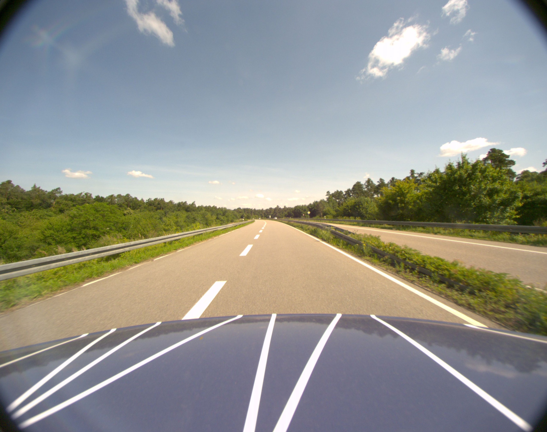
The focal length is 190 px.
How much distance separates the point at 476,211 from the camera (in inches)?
537

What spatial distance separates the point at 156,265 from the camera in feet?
23.9

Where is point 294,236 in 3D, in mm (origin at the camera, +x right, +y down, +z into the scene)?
(1601, 1465, 15417)

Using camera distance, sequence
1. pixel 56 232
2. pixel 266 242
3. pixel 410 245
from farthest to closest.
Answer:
pixel 56 232 > pixel 266 242 > pixel 410 245

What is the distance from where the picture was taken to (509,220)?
1454 cm

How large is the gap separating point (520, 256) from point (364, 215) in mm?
57269

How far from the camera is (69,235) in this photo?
3333 centimetres

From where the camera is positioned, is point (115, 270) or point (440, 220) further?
point (440, 220)

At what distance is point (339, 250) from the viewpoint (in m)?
8.70

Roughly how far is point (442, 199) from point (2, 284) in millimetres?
23154

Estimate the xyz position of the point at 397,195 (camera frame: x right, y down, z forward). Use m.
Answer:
(13.86, -2.57, 21.63)

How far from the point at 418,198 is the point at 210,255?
23.0m

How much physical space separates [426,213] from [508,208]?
15.3 ft

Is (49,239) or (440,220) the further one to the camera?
(49,239)

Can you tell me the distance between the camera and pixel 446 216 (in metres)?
16.0

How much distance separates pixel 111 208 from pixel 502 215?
55.1m

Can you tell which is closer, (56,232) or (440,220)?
(440,220)

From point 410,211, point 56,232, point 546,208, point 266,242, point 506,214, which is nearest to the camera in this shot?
point 266,242

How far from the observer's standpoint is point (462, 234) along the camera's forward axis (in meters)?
11.3

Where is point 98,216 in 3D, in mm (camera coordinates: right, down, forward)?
(-32536, -283, 35573)

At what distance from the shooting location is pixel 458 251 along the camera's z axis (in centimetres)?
756

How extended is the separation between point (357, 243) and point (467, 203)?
40.3ft

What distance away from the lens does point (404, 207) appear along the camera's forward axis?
20368mm
